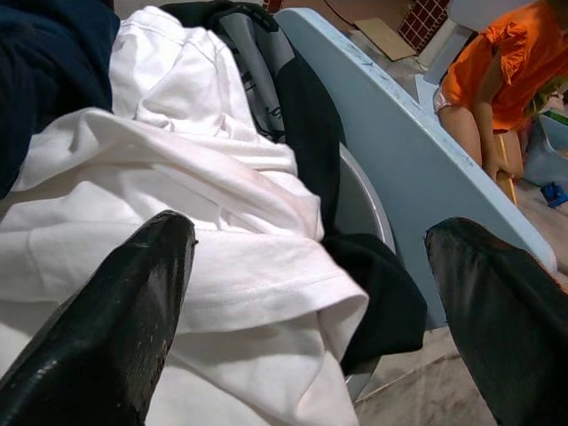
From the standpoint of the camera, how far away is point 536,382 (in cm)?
6.4

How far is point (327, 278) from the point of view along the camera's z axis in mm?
186

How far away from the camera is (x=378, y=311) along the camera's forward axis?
0.714 ft

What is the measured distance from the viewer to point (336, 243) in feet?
0.829

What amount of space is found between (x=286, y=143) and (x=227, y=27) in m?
0.119

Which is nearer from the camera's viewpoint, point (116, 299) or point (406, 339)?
point (116, 299)

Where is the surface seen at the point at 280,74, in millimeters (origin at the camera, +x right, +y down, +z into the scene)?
(-4, -127, 334)

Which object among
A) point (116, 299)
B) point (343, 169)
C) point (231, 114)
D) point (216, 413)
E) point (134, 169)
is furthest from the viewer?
point (343, 169)

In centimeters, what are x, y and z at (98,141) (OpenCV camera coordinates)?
(-9.0, -3.3, 17.1)

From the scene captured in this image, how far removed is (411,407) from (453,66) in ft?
3.001

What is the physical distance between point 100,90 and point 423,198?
0.268 meters

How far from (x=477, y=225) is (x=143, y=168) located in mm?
157

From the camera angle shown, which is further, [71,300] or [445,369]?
[445,369]

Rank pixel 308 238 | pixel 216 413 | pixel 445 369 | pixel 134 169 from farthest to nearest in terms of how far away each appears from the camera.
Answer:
pixel 445 369 → pixel 308 238 → pixel 134 169 → pixel 216 413

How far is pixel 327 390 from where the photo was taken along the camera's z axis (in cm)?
19.0

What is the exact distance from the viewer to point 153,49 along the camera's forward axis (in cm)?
26.1

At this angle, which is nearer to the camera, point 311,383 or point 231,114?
point 311,383

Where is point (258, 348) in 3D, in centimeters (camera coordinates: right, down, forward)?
(-1.2, 6.5, 16.9)

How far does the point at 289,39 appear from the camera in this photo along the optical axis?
14.33 inches

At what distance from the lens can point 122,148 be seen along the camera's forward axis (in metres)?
0.178

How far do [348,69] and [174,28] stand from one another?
0.517ft

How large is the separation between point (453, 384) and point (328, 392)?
3.072ft

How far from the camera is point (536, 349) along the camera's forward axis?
2.47 inches
